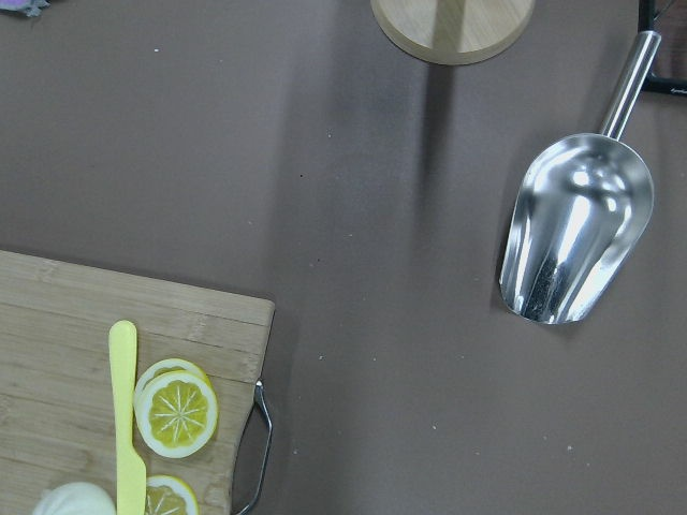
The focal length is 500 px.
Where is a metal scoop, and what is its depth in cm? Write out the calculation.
Location: (575, 232)
Opposite edges: (547, 147), (651, 216)
Apparent span = sqrt((651 - 547)**2 + (216 - 147)**2) = 125 px
Physical span ~ 9.2 cm
Depth = focal length * physical span / apparent span = 500 * 9.2 / 125 = 36.8 cm
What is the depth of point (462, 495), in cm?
37.3
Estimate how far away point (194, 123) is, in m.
0.441
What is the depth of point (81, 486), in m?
0.357
